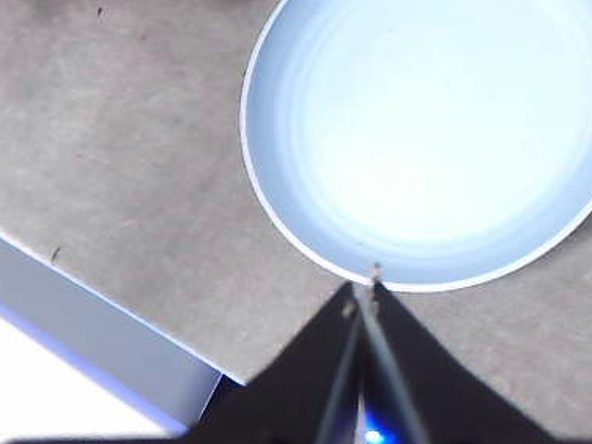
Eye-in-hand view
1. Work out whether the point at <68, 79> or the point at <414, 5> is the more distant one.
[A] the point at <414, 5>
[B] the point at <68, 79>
B
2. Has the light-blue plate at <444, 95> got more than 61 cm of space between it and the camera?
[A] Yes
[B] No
B
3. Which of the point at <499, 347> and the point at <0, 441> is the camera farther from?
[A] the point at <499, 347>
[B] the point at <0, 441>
B
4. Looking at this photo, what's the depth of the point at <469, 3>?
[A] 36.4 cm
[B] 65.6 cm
A
